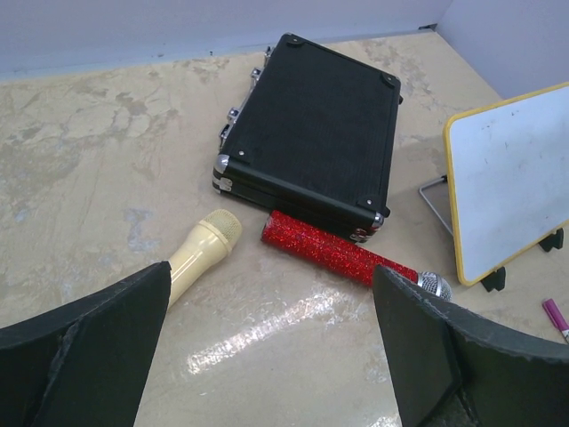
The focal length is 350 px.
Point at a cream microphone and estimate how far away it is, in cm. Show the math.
Position in the image: (212, 239)
Opposite edges: (184, 243), (208, 269)
Size in the image = sqrt((208 - 184)**2 + (269 - 243)**2) = 35 px
True size ~ 3.6 cm
Depth = focal length * true size / size in the image = 350 * 3.6 / 35 = 36.0 cm
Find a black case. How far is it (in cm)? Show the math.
Position in the image: (307, 144)
Opposite edges: (240, 107), (390, 162)
Size in the image = sqrt((390 - 240)**2 + (162 - 107)**2) = 160 px
True size ~ 20.5 cm
Depth = focal length * true size / size in the image = 350 * 20.5 / 160 = 44.8 cm
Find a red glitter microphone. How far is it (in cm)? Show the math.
Position in the image: (287, 233)
Opposite edges: (351, 278), (363, 248)
Size in the image = sqrt((363 - 351)**2 + (278 - 248)**2) = 32 px
True size ~ 3.7 cm
Depth = focal length * true size / size in the image = 350 * 3.7 / 32 = 40.5 cm
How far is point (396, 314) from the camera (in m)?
0.10
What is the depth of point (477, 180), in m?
0.41
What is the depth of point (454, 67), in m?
0.74
